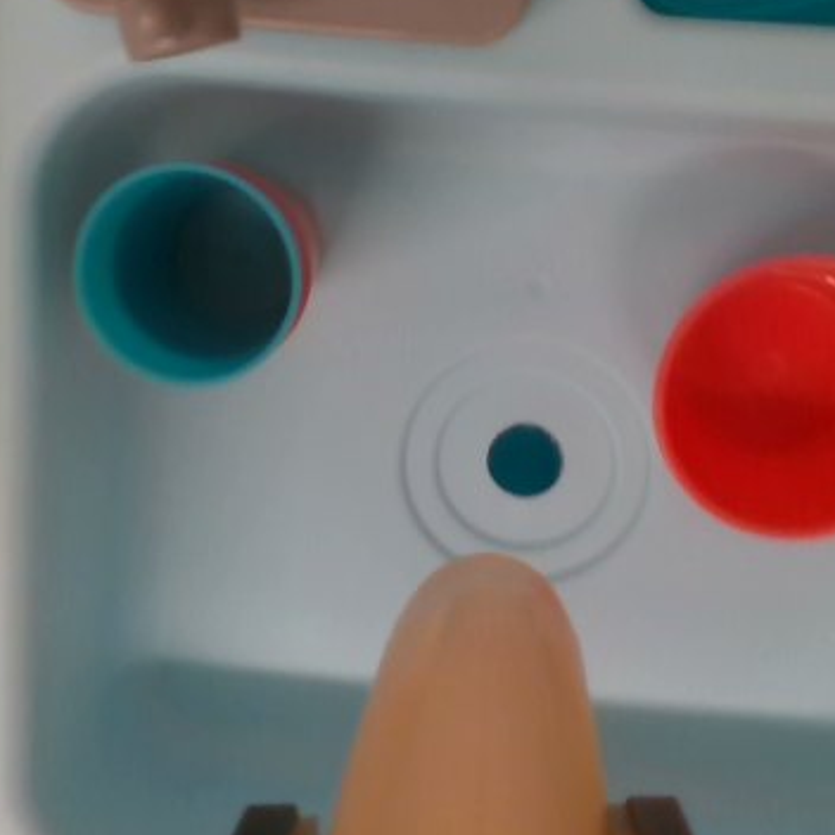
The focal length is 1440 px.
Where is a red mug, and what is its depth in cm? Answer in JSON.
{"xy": [802, 397], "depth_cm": 33.0}
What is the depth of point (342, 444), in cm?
34.1
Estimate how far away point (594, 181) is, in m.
0.33
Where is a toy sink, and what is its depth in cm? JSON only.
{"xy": [145, 772], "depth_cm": 33.4}
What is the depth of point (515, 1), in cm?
24.8
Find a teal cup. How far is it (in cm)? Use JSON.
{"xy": [188, 273], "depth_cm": 32.1}
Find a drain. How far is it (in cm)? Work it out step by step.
Location: (525, 461)
Edge pixels: (498, 433), (552, 487)
Size in the image = √((552 - 498)² + (487 - 433)²) = 76 px
Actual size ≈ 1.8 cm
Distance from the camera = focal length × actual size / size in the image = 1440 × 1.8 / 76 = 34.1 cm
